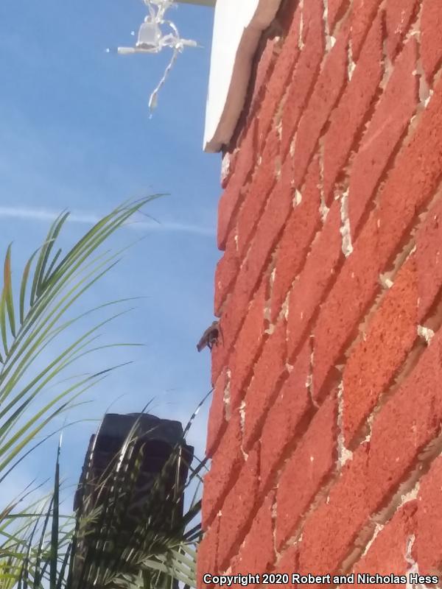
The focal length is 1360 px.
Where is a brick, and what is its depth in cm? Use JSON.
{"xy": [252, 272], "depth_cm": 93.3}
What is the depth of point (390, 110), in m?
0.751
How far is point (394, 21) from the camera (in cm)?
76.4
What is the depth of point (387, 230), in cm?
72.7
